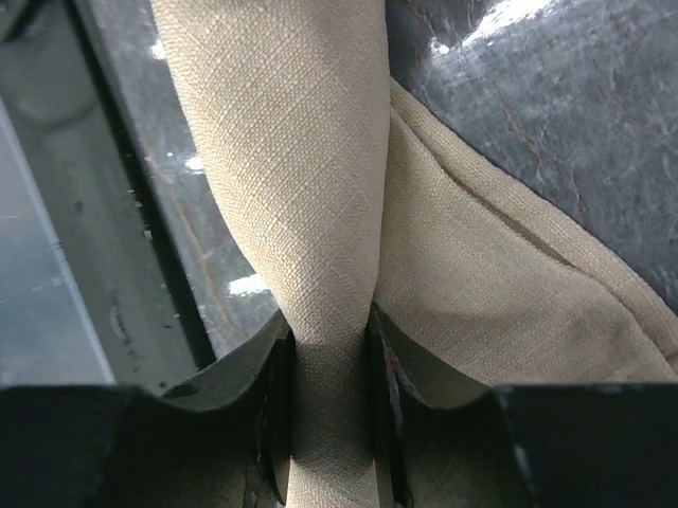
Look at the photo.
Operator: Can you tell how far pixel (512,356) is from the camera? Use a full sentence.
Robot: The estimated depth of pixel (512,356) from the camera is 12.7 centimetres.
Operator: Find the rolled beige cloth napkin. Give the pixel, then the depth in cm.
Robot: (318,159), 10.3 centimetres
